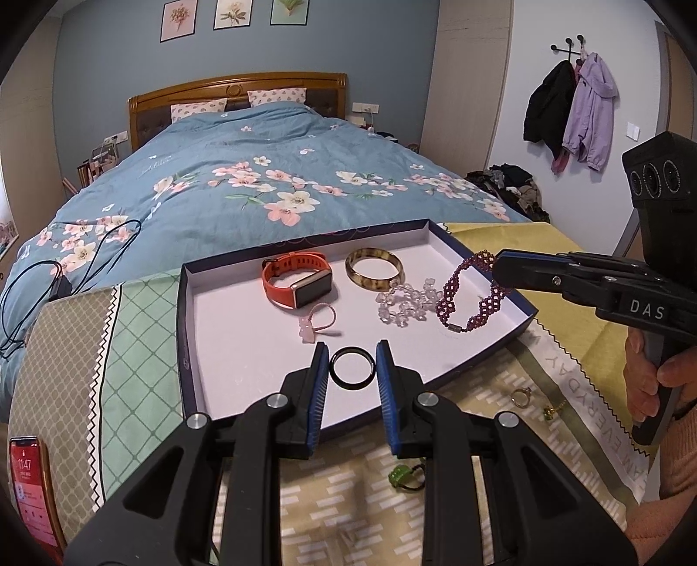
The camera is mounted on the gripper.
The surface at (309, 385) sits 0.088 m from the camera.
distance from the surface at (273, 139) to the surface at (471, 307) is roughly 1.327 m
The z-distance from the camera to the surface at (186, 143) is 1.075 m.
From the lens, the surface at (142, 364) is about 0.165 m away.
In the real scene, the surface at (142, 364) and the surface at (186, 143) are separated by 1.386 m, point to point.
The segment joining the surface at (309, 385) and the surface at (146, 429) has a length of 0.153 m.
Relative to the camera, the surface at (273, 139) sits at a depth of 1.212 m.
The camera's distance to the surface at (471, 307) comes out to 0.260 m.
